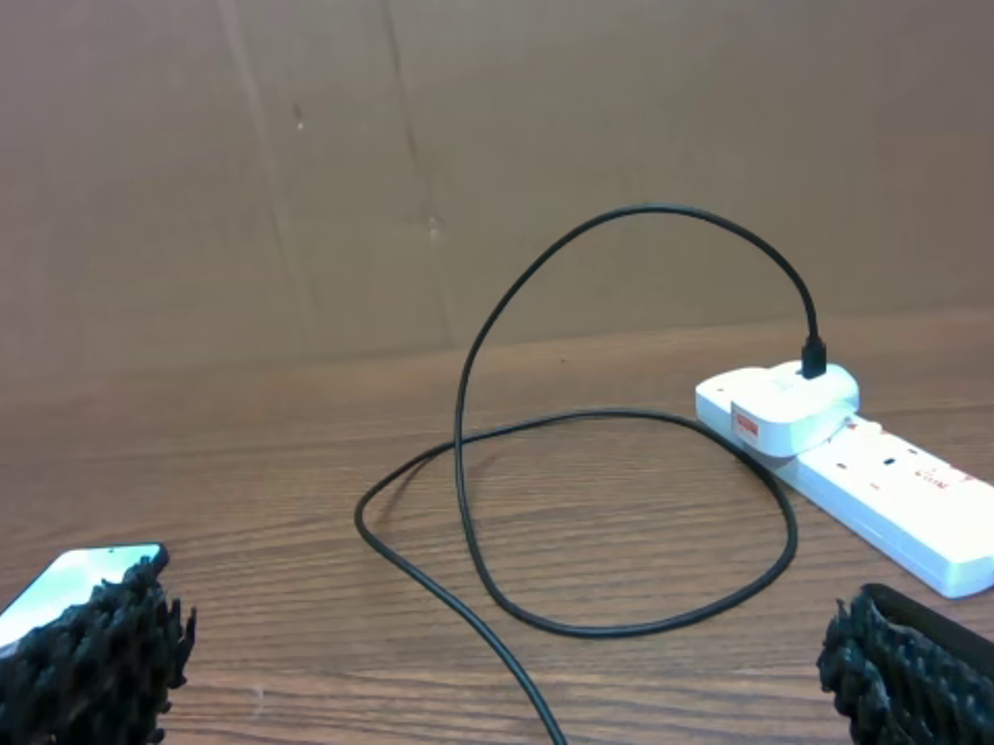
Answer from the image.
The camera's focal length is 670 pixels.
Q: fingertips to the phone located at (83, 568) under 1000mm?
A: Yes
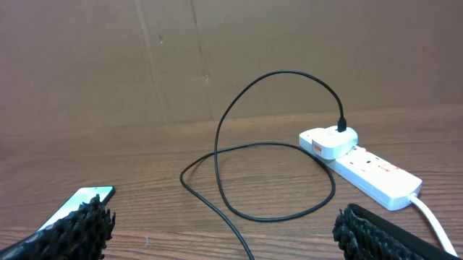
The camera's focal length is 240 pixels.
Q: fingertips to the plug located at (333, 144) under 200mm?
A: No
